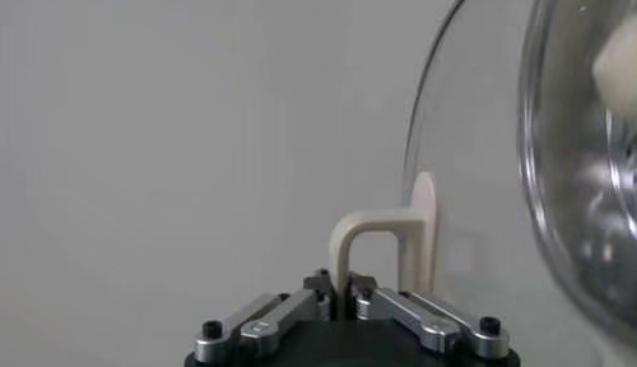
> need distance the point at (268, 268) to the cover at pixel (478, 173)
In mm, please. Roughly is fine.
That's roughly 321 mm.
> Measure how far the point at (153, 259) and the point at (377, 114) are from each other. In mm, please. Roughly is fine.
I'd say 386 mm.
> I'd like the distance from the camera to the cover at pixel (478, 173). In mm, please. Roughly is fine.
It's 562 mm away.
> Work out which of the point at (153, 259) and the point at (618, 97) is closer to the camera.
I'd say the point at (618, 97).
> In this picture, how far from the camera is the point at (377, 114), in mm? Roughly is fine.
About 566 mm.
> If I'm looking through this camera, how far away is the point at (268, 268), in mm? Roughly is fine.
Close to 608 mm.
> farther from camera: the point at (331, 46) or the point at (344, 347)?
The more distant is the point at (331, 46).
> If I'm looking through this camera, how far away is the point at (27, 363), in mm? Roughly is fine.
The point at (27, 363) sits about 647 mm away.
